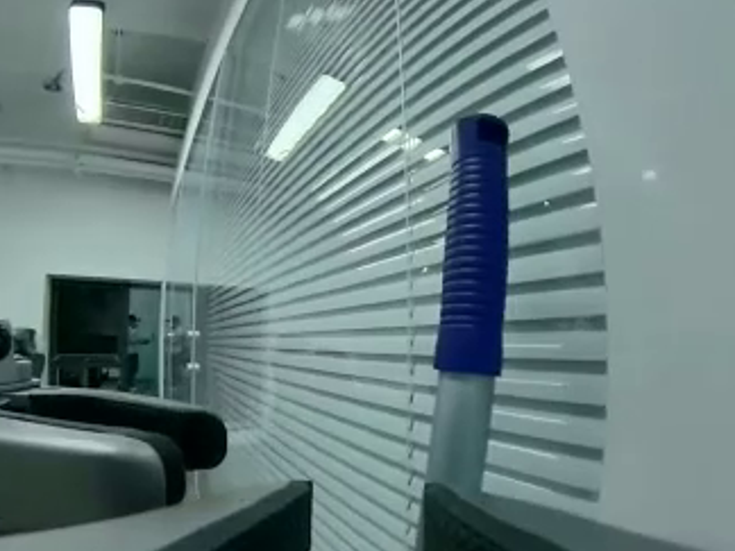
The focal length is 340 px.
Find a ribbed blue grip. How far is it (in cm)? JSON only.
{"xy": [466, 270], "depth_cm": 13.3}
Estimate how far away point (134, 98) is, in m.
2.545
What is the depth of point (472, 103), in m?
0.212
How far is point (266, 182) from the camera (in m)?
0.600
